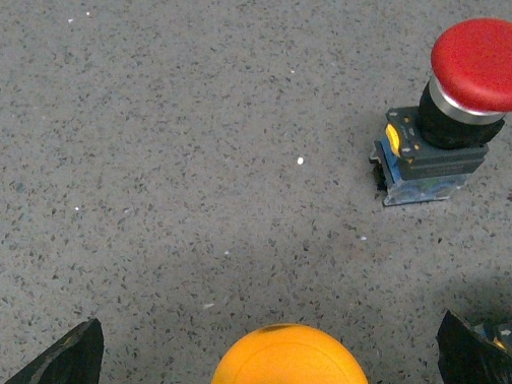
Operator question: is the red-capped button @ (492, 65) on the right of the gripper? yes
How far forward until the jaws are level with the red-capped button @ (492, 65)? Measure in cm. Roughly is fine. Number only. 7
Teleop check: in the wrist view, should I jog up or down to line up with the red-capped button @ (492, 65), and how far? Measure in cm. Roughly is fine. up 5
